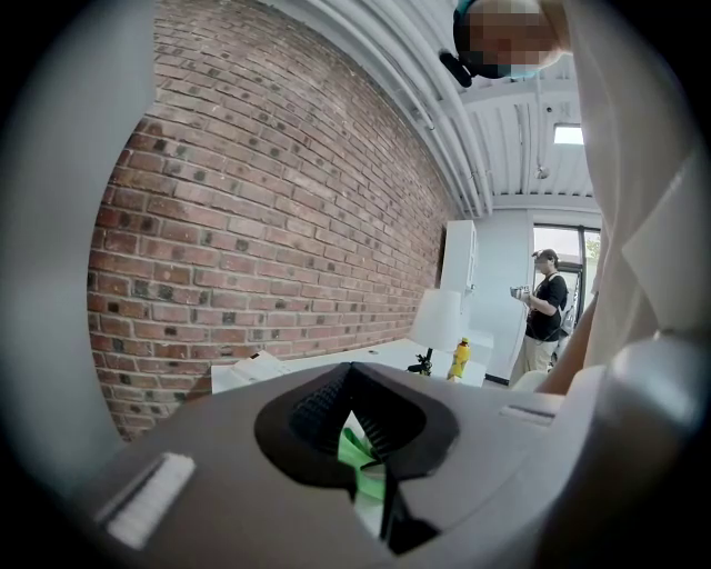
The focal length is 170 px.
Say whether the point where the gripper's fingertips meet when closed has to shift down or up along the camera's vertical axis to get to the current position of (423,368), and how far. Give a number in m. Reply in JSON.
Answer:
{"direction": "down", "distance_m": 0.237}

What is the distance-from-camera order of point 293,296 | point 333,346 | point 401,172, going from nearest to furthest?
point 293,296 → point 333,346 → point 401,172

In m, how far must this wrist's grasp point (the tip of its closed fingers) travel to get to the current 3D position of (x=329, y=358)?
0.694

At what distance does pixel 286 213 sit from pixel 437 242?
1580 mm

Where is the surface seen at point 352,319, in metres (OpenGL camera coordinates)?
(-0.004, -0.198, -0.865)

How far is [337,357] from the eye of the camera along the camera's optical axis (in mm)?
751

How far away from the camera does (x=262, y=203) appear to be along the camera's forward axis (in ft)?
1.620

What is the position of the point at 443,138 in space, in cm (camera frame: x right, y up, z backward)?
(91.6, 145.8, -126.8)

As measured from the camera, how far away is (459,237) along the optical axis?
1.579 m

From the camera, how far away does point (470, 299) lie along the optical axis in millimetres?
2366

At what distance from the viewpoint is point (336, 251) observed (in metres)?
0.738

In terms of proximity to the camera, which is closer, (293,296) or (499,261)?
(293,296)

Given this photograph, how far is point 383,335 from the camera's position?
1.106 meters

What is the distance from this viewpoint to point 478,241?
8.311 feet

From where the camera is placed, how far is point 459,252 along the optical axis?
1.571 metres

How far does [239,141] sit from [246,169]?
10.8 centimetres

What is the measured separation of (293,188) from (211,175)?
28.5 cm

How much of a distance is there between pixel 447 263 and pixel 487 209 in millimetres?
1717

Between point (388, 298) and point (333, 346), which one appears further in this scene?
point (388, 298)

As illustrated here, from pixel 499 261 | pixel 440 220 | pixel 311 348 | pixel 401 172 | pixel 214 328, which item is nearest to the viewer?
pixel 214 328

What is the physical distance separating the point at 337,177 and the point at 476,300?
2901mm

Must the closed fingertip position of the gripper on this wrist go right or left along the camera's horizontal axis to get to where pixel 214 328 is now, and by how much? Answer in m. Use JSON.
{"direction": "left", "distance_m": 0.448}

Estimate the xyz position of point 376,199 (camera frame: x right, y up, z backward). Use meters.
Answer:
(0.128, 0.466, -0.887)

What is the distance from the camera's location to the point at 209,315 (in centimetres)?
42.1

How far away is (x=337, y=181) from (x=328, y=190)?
0.075 meters

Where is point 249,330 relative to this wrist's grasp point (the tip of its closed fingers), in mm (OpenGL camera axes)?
(-367, -115, -403)

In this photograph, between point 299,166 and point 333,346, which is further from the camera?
point 333,346
